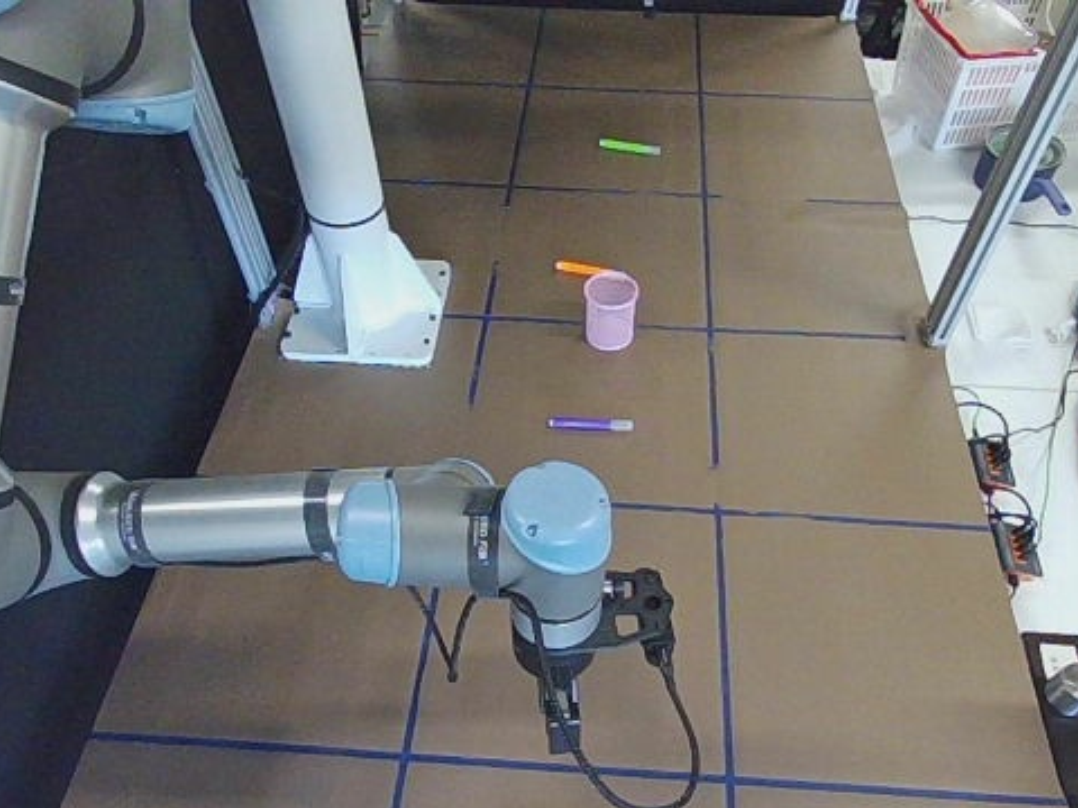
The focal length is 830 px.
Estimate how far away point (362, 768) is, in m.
1.014
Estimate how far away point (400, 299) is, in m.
1.445
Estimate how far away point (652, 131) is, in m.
1.841
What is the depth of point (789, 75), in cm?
197.2
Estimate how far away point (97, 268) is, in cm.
111.0
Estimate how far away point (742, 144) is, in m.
1.803
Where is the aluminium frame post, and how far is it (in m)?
(937, 328), 1.411 m
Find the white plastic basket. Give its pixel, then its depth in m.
(964, 63), 1.798 m
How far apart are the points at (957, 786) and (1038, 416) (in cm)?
79.9
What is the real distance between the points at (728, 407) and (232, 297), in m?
0.944
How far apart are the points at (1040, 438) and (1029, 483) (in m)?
0.115
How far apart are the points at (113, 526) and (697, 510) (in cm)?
78.8
